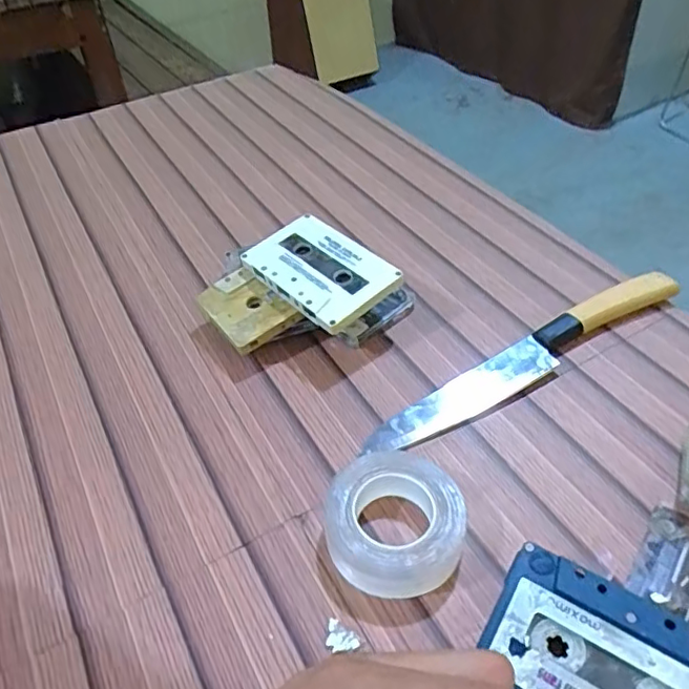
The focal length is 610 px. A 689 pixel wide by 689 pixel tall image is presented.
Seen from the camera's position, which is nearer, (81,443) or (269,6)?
(81,443)

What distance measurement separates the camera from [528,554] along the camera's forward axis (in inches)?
10.86

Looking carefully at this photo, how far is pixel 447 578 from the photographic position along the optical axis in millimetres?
293

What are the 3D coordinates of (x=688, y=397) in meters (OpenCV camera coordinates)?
(0.204, 0.032, 0.362)

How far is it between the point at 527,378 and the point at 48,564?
0.288 m

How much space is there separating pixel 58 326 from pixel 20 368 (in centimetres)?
4.4

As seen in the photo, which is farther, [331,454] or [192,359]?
[192,359]

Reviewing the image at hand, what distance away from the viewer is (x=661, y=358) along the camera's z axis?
394 millimetres

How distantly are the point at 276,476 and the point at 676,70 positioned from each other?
8.176 feet

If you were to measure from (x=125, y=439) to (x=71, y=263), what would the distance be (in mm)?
203

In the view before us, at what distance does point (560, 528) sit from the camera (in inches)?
12.23

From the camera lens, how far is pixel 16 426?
37.9cm

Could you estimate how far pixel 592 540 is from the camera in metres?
0.305

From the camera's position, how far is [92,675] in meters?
0.272

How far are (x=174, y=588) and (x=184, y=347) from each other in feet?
0.581

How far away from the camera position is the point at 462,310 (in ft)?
1.418

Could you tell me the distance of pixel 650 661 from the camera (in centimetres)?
24.6

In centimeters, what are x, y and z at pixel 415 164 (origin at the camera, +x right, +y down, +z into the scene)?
(6.7, -17.0, 57.6)

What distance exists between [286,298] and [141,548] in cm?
17.7

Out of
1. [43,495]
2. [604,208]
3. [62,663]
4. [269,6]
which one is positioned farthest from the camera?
[269,6]

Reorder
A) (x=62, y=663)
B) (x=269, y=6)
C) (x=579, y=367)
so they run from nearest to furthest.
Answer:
1. (x=62, y=663)
2. (x=579, y=367)
3. (x=269, y=6)

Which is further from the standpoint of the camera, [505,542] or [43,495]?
[43,495]

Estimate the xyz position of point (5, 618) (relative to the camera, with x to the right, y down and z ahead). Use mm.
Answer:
(-163, 132, 293)
